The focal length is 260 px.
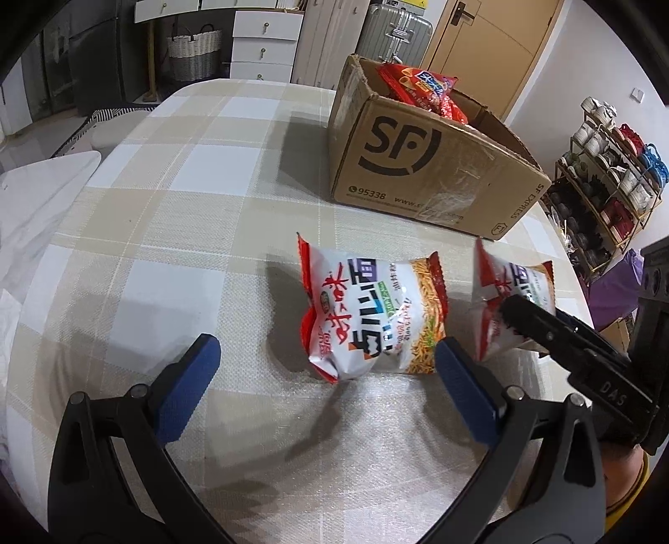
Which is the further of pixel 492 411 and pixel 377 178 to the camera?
pixel 377 178

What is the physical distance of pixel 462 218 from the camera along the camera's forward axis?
0.216m

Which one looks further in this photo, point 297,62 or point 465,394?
point 297,62

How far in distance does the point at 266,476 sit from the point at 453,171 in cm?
24.0

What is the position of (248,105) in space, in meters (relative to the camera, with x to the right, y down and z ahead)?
(-0.117, -0.230, 0.308)

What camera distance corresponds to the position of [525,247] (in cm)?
27.3

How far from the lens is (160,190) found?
0.627 ft

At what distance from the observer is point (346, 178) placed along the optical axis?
0.639ft

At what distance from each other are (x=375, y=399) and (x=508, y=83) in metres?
2.511

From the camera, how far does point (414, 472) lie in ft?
0.382

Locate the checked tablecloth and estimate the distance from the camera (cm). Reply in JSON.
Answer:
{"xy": [175, 234], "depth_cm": 17.3}

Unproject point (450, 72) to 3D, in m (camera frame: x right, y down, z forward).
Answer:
(0.932, -1.473, 1.392)

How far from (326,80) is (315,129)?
3.781 ft

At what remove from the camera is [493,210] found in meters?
0.201

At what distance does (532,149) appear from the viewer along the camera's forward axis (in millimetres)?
1558

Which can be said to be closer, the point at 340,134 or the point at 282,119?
the point at 340,134

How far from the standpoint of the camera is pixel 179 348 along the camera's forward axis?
13.2 cm

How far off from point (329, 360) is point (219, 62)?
1651 mm
